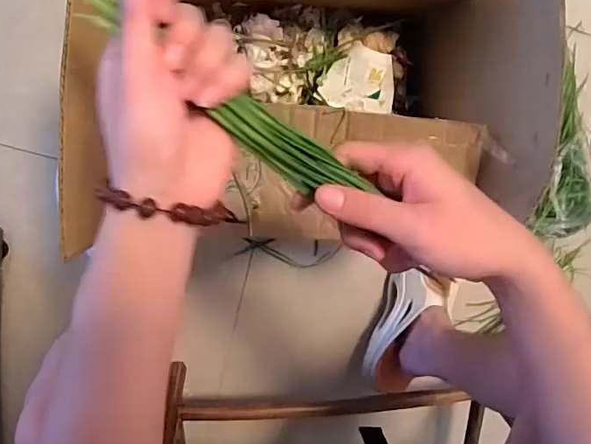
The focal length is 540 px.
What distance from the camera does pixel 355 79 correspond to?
629 mm

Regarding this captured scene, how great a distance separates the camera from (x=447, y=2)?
1.947 ft

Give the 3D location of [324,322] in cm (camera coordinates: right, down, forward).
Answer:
(5.0, 17.7, 93.3)

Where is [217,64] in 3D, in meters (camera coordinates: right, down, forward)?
(-0.043, -0.085, 0.281)

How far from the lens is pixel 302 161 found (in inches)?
12.19

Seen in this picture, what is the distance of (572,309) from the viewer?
307 mm

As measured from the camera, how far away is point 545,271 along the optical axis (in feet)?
0.987

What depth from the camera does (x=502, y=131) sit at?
1.626ft

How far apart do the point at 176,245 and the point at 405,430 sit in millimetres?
957

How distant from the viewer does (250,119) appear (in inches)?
11.61

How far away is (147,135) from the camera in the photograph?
0.869ft

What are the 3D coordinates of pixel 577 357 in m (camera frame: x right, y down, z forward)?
(0.185, 0.094, 0.313)

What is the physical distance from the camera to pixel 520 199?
0.468 metres
